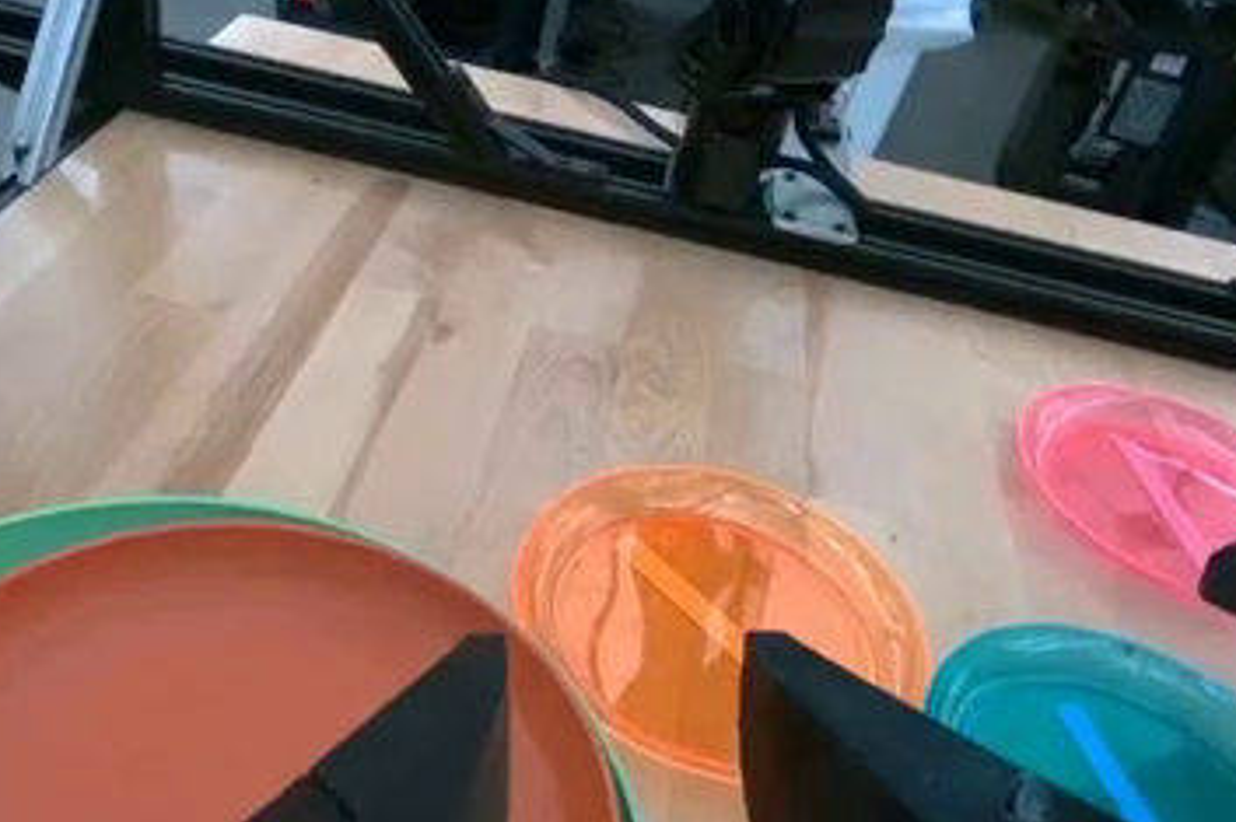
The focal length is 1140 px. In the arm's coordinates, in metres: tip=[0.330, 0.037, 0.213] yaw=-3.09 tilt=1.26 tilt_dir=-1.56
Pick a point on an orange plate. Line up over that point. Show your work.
Orange plate: pixel (141, 683)
Where the gripper would land: below the image
Error right in the image ~ -0.091 m
Error up in the image ~ 0.140 m
Image right, in the arm's axes = (cos(yaw), sin(yaw)) = (cos(-3.09), sin(-3.09)) = (-0.999, -0.052)
Image up, in the arm's axes = (-sin(yaw), cos(yaw)) = (0.052, -0.999)
Move = error right * image right + error up * image up = -0.091 * (-0.999, -0.052) + 0.140 * (0.052, -0.999) = (0.098, -0.135) m
Target = tip + move = (0.330, 0.037) + (0.098, -0.135) = (0.428, -0.098) m
Distance to move = sqrt(0.098**2 + (-0.135)**2) = 0.167 m
Already lined up (within 0.02 m)? 0.167 >= 0.02, so no
